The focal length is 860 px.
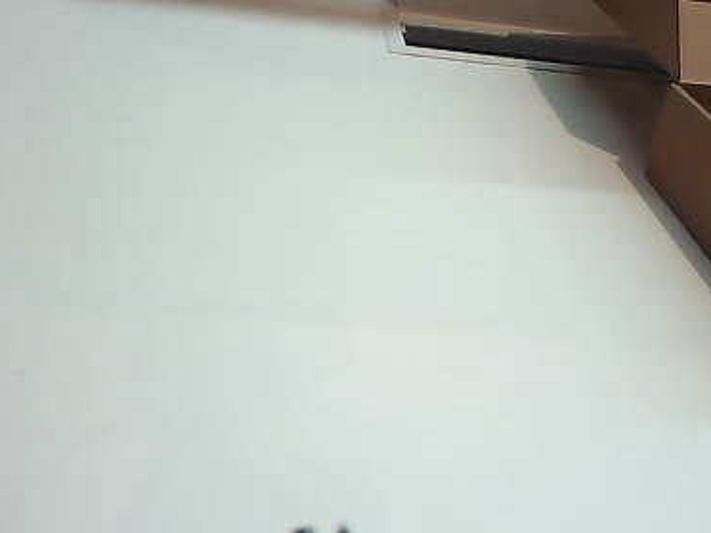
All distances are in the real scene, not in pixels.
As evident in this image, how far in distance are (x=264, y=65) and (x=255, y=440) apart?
13.35 inches

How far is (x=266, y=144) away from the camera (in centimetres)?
49.2

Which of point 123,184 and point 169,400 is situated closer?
point 169,400

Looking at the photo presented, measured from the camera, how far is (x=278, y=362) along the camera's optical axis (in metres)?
0.343

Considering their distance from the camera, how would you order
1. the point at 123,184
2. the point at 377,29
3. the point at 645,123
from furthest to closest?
the point at 377,29 → the point at 645,123 → the point at 123,184

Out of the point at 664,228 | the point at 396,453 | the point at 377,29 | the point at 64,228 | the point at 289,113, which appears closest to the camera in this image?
the point at 396,453

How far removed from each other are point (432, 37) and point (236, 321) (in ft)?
1.285

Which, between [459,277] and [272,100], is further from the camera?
[272,100]

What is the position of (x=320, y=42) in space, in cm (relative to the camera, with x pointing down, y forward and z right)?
(-16.5, 63.2, -2.6)

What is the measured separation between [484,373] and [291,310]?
0.279ft

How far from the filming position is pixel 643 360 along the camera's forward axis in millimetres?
371

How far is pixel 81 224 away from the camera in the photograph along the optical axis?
404 millimetres

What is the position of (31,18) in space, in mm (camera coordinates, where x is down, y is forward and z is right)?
(-170, 600, -220)

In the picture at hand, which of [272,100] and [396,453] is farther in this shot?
[272,100]

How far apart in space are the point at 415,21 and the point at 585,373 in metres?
0.424

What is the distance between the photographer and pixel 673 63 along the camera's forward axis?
1.608 feet

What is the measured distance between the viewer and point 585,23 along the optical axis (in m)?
0.731

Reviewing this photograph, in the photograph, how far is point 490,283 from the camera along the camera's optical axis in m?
0.404

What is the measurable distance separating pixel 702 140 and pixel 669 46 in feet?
0.231

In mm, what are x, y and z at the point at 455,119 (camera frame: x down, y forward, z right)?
(-95, 552, 65)

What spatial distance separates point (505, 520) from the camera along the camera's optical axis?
0.292 metres

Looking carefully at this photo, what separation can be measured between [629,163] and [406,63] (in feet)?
0.599

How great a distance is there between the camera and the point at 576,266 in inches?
16.76
